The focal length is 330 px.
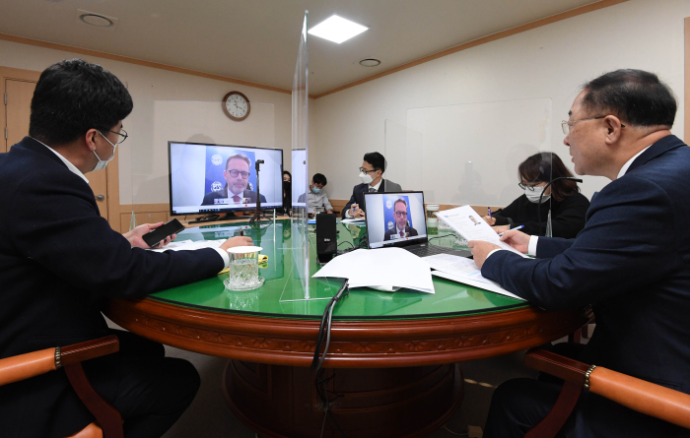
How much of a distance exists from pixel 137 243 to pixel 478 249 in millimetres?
1261

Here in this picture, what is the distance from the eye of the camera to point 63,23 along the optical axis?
11.2 feet

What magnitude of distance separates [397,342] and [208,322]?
16.2 inches

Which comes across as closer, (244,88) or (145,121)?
(145,121)

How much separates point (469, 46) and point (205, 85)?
147 inches

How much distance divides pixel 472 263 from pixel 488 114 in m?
1.77

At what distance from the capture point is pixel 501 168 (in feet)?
7.34

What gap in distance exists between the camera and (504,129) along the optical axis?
2318 millimetres

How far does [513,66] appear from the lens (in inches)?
139

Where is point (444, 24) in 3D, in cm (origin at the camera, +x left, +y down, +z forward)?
(-103, -204, 347)

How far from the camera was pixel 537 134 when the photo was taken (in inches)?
85.0

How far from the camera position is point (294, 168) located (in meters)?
1.23

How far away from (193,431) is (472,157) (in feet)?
7.78

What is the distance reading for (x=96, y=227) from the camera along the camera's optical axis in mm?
767

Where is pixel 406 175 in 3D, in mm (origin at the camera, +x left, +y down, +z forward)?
(-679, -478, 3666)

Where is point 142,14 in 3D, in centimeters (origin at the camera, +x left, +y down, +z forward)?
(198, -201, 325)

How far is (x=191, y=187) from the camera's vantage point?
2.19m

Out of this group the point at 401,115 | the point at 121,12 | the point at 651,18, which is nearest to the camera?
the point at 651,18

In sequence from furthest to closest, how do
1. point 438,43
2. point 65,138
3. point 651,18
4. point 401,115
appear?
point 401,115
point 438,43
point 651,18
point 65,138

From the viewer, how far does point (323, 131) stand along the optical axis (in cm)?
624

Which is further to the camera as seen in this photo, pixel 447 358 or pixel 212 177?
pixel 212 177

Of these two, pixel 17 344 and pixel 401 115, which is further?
pixel 401 115

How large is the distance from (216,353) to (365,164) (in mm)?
2825
